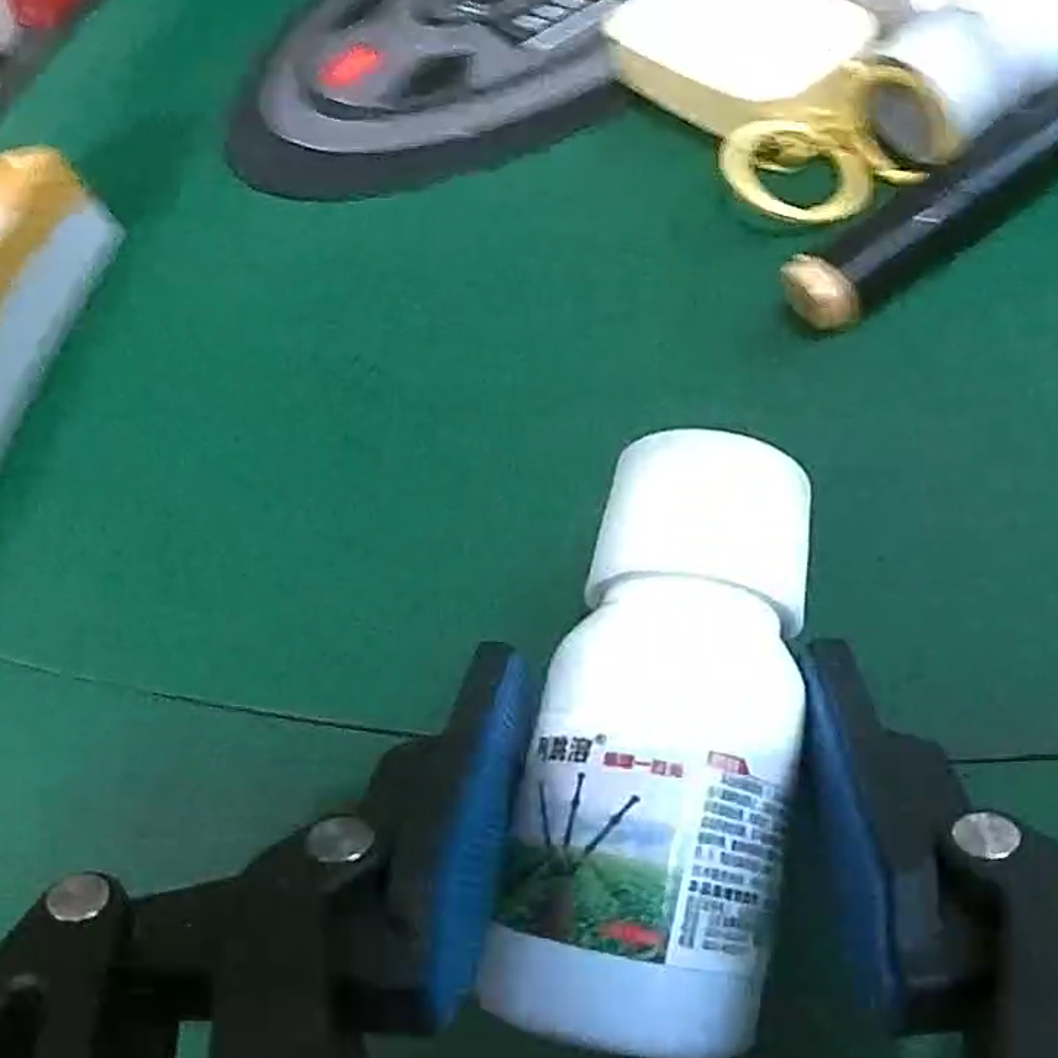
The span of the white pill bottle @ (638, 896) from edge to edge is 3.0 cm.
